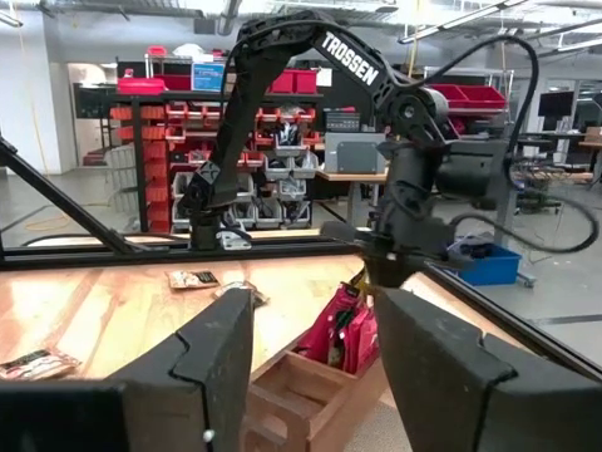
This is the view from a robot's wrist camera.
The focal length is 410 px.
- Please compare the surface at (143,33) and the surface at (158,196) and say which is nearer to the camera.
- The surface at (158,196)
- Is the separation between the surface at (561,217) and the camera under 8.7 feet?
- No
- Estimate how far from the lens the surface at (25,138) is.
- 13.2 feet
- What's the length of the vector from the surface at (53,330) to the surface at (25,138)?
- 14.8 feet
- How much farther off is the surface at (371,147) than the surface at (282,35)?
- 5.1 feet
